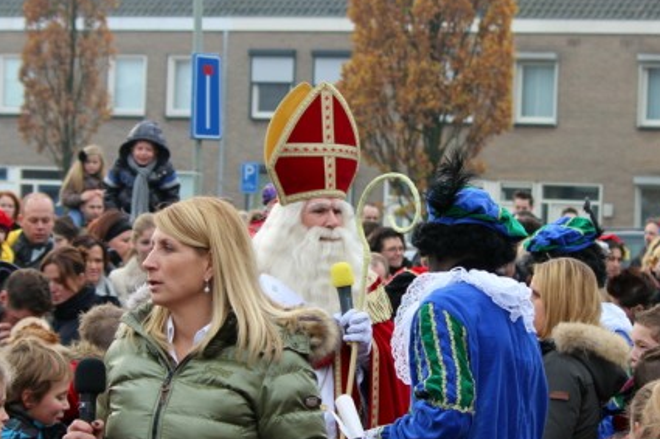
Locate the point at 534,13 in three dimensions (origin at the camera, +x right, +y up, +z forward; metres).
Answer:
(4.86, 4.90, 39.28)

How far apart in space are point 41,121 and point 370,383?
31.2 m

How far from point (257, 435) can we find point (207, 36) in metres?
37.2

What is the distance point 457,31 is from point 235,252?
2601 cm

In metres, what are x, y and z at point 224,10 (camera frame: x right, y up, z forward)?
(-2.66, 5.28, 41.48)

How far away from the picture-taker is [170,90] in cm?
4135

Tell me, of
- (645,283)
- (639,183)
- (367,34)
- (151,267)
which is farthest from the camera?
(639,183)

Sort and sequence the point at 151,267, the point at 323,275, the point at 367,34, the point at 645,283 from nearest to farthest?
the point at 151,267, the point at 323,275, the point at 645,283, the point at 367,34

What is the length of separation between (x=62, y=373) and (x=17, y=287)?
198cm

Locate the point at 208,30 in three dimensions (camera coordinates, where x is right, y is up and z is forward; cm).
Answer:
(-306, 478, 4156)

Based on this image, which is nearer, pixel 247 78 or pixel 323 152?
pixel 323 152

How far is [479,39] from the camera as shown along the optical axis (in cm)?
3086

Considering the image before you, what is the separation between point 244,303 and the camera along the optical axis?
16.3ft

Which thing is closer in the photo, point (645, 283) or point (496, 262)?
point (496, 262)

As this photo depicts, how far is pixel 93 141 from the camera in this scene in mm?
41470

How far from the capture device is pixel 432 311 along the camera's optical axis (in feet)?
17.6

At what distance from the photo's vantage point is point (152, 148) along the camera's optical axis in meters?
13.0

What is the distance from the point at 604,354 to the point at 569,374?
0.60 ft

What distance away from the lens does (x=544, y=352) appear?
704cm

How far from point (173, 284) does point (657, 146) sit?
1358 inches

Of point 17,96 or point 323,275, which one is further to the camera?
point 17,96

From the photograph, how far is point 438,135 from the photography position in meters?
30.9

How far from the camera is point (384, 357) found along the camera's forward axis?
650 centimetres
